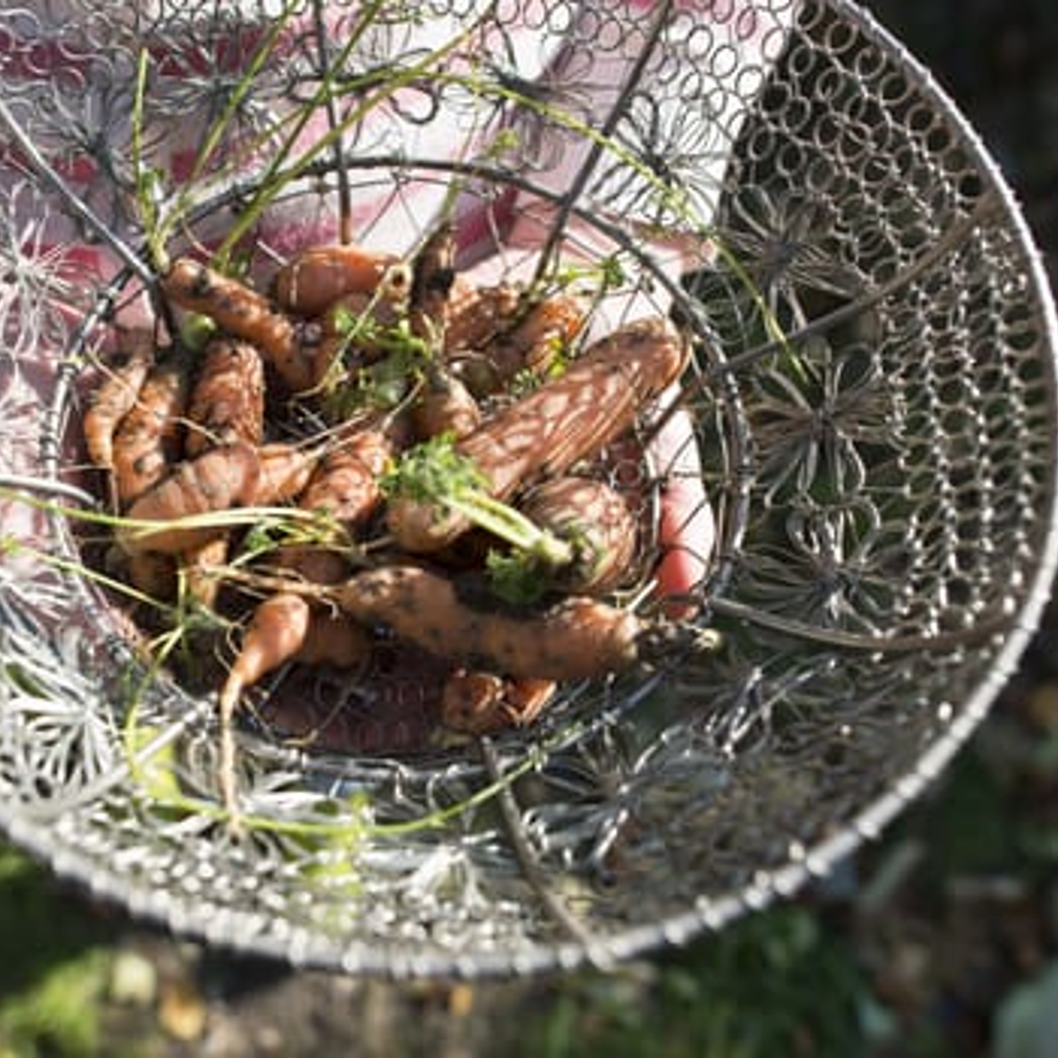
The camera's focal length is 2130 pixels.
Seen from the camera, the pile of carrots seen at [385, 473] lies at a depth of 523 mm.
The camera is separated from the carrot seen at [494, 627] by 502 mm.
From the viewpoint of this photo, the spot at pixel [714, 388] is 543 mm away.
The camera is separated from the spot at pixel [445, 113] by 581 mm.
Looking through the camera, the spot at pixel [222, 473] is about 505 mm away.
